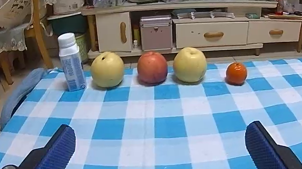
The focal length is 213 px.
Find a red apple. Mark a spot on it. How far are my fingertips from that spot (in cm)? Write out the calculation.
Where the fingertips would meet: at (159, 121), depth ~ 13.1 cm
Red apple: at (151, 68), depth ~ 47.5 cm
Forward = object depth - fingertip depth = 47.5 - 13.1 = 34.4 cm
Right of the fingertips ~ -1.7 cm
Down from the fingertips ~ -2.8 cm
Total distance = sqrt(forward**2 + right**2 + down**2) = sqrt(34.4**2 + (-1.7)**2 + (-2.8)**2) = 34.6 cm
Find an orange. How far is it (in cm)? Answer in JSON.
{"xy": [236, 74], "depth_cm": 46.4}
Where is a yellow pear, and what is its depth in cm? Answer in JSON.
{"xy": [108, 69], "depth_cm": 46.8}
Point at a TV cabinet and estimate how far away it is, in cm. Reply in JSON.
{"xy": [191, 24], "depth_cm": 144.4}
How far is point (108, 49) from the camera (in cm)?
151.1
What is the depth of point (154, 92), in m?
0.469
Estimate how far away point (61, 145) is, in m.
0.092
